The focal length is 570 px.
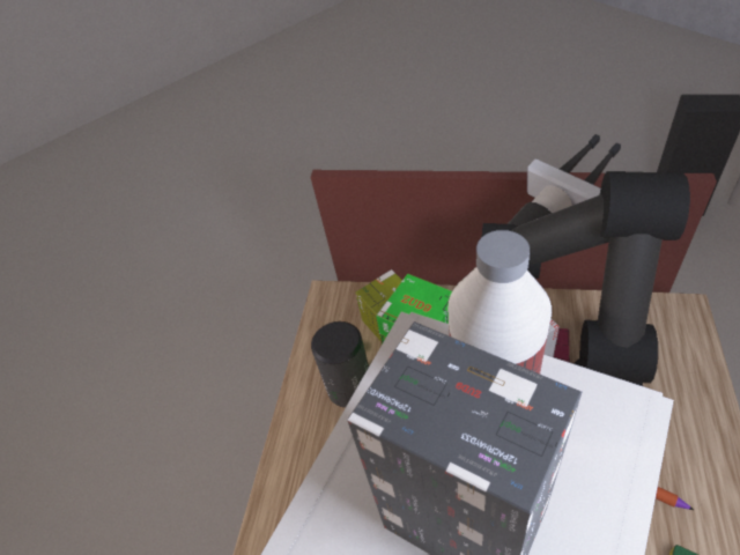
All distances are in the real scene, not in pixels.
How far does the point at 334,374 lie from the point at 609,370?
33.7cm

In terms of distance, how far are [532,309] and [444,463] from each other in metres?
0.121

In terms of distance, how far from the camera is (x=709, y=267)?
1712mm

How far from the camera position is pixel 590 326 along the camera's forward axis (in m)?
0.671

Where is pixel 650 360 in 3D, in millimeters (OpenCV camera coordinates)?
(326, 96, 643)

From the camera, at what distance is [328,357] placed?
2.354ft

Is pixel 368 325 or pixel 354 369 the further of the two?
pixel 368 325

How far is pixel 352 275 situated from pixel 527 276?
0.834m

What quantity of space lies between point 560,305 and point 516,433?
2.127ft

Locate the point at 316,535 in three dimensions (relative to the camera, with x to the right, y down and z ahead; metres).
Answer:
(-0.038, 0.183, 0.408)

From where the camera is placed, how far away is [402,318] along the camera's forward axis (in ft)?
1.714

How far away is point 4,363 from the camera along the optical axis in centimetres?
183.2

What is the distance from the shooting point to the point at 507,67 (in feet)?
8.543

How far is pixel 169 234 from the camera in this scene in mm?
2130

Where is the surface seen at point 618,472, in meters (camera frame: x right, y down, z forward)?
(0.181, 0.143, 0.406)

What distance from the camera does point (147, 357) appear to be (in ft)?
5.817

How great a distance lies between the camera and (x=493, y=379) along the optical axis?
0.283 metres

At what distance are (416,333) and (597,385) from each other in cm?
22.3

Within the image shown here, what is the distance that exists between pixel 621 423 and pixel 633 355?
246mm
